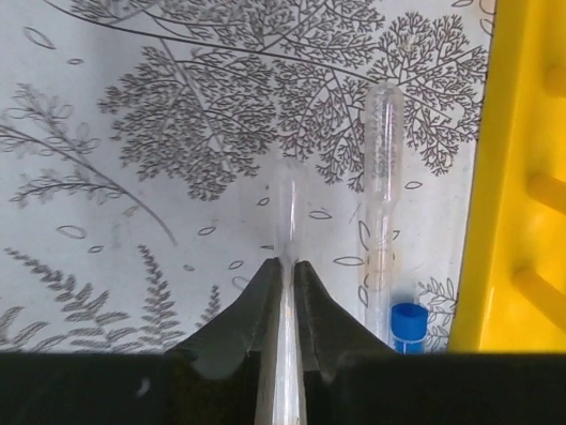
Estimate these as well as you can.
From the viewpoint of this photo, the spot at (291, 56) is 14 cm away.
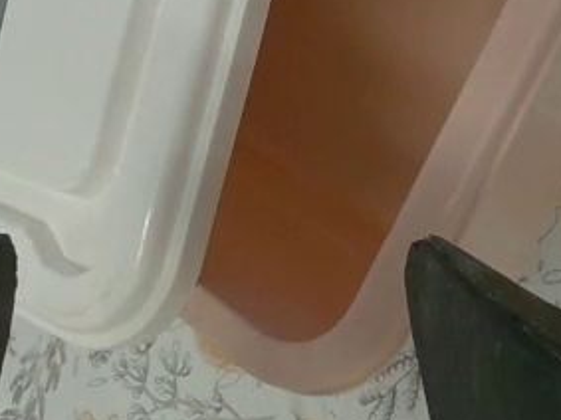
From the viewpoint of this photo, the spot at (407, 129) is 36 cm away.
